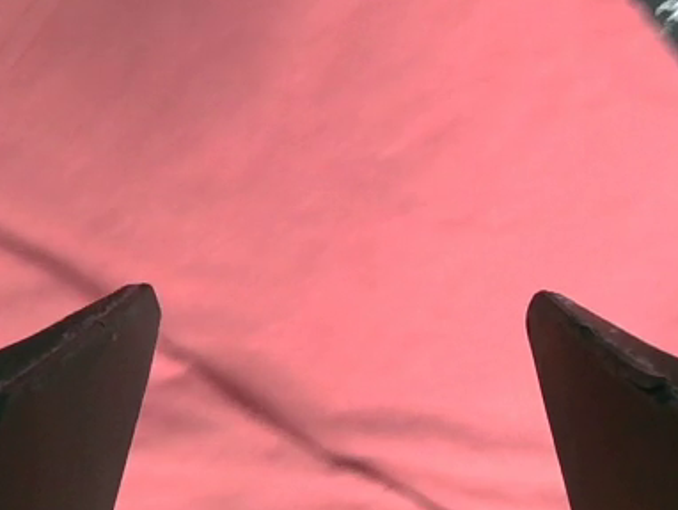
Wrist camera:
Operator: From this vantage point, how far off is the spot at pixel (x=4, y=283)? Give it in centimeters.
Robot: 21.9 cm
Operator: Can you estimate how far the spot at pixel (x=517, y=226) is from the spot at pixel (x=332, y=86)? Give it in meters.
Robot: 0.115 m
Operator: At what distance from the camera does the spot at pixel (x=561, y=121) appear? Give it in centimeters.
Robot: 30.1 cm
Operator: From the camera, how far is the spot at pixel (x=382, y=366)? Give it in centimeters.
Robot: 29.7 cm
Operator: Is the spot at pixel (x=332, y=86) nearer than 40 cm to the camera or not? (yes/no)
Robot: yes
